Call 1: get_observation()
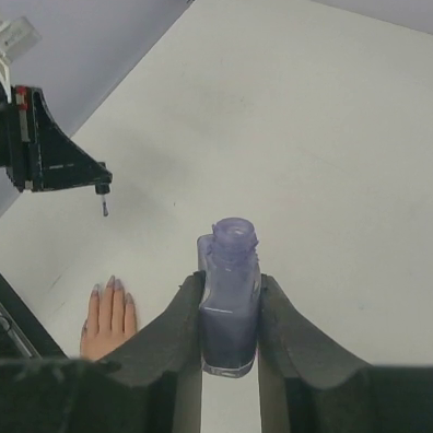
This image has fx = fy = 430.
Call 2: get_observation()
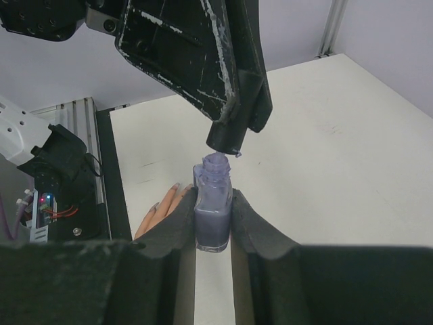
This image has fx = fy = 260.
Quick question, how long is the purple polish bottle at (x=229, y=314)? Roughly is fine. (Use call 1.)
Approx. 5 centimeters
